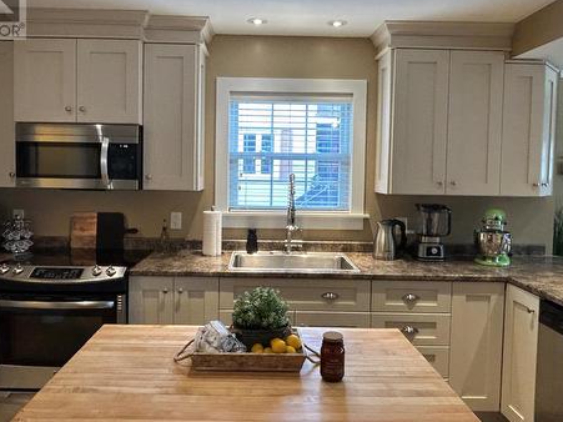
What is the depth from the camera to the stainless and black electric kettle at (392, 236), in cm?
311.9
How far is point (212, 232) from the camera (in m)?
3.12
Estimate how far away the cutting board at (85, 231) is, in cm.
327.3
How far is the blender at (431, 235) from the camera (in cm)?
310.5
